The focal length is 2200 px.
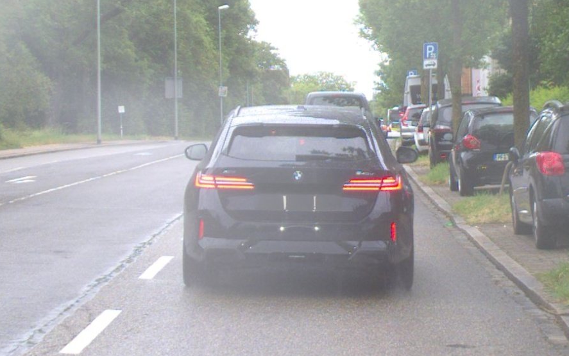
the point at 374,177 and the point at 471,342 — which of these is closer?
the point at 471,342

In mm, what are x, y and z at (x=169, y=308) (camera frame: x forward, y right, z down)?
(16711, -869, 981)

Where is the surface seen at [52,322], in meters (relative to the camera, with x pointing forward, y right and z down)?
(15.09, -1.59, 0.98)

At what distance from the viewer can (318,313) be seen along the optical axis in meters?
16.5

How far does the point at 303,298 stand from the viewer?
17.1 m

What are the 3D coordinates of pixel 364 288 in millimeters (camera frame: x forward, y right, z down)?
(18381, 664, 917)

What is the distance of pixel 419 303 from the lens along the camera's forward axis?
1684 cm

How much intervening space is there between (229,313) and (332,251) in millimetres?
1048

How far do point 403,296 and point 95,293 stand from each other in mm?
2392

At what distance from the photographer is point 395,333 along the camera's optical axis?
14.8 m

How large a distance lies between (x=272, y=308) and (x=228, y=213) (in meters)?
0.80

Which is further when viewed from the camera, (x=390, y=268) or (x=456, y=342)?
(x=390, y=268)

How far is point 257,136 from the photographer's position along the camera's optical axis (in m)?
17.0

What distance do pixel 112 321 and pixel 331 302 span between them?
227 centimetres

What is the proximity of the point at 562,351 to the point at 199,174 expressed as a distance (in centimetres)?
385

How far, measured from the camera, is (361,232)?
16772 millimetres

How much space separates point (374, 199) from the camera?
16898 mm

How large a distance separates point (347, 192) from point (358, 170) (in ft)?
0.74

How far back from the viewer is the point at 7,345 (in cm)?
1366

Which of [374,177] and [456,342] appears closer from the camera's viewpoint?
[456,342]

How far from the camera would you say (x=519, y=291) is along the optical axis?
1830cm
